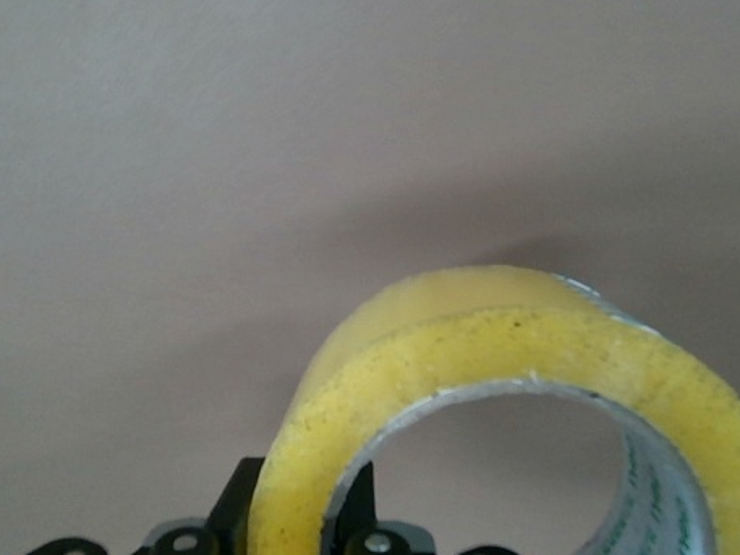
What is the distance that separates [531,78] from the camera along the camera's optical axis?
250 mm

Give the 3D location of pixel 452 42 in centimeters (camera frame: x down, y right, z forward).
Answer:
(-9.3, 3.2, 24.7)

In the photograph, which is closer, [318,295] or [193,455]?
[318,295]

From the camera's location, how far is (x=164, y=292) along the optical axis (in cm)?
27.7

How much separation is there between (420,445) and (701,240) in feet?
0.497

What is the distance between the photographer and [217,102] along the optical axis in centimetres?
25.5

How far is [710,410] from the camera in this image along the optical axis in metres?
0.122

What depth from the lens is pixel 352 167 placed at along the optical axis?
261mm

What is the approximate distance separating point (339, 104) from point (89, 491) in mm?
223

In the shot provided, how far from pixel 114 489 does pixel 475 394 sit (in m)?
0.246

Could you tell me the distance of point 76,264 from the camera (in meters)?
0.275

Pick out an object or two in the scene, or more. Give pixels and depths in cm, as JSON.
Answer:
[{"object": "tape", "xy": [522, 445], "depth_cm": 29.2}]

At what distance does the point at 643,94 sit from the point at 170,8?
0.629 ft

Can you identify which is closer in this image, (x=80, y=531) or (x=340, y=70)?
(x=340, y=70)

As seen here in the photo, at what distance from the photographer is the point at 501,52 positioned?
24.8 cm

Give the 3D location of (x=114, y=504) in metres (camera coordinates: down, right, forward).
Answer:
(0.113, -0.127, 0.306)

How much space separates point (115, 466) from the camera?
301mm

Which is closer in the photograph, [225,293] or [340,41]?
[340,41]
